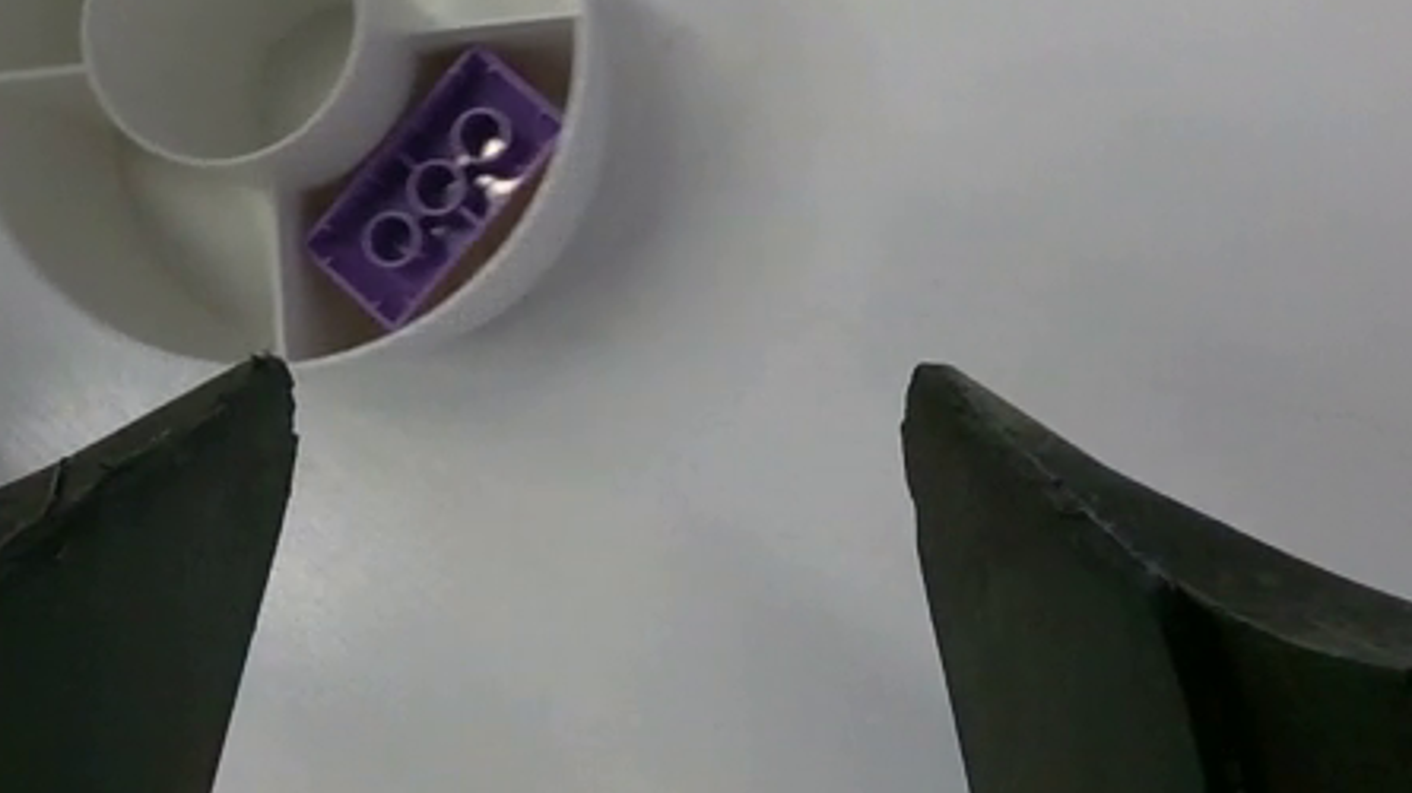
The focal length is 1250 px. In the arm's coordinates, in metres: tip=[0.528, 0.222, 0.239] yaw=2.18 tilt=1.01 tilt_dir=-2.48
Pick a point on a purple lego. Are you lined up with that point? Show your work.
Purple lego: at (429, 195)
Spot straight below the gripper: (691, 393)
Gap right in the picture ~ -0.059 m
Gap up in the picture ~ 0.047 m
Picture right, in the arm's axes = (cos(yaw), sin(yaw)) = (cos(2.18), sin(2.18)) = (-0.572, 0.820)
Picture up, in the arm's axes = (-sin(yaw), cos(yaw)) = (-0.820, -0.572)
Move = gap right * picture right + gap up * picture up = -0.059 * (-0.572, 0.820) + 0.047 * (-0.820, -0.572) = (-0.005, -0.075) m
New position = tip + move = (0.528, 0.222) + (-0.005, -0.075) = (0.523, 0.147) m
Distance to move = sqrt((-0.005)**2 + (-0.075)**2) = 0.075 m
Lined up (within 0.02 m)? 0.075 >= 0.02, so no
